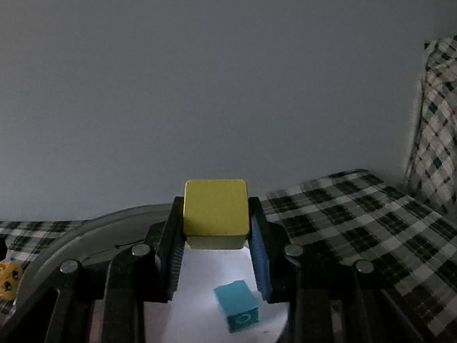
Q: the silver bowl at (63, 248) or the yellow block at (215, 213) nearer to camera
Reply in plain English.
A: The silver bowl at (63, 248) and the yellow block at (215, 213) differ in depth, and the closer of them is the yellow block.
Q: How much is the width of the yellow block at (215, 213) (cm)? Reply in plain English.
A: Measured across, the yellow block at (215, 213) comes to 3.0 cm.
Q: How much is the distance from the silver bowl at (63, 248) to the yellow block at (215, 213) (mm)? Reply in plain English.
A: Going straight from the silver bowl at (63, 248) to the yellow block at (215, 213) covers 237 mm.
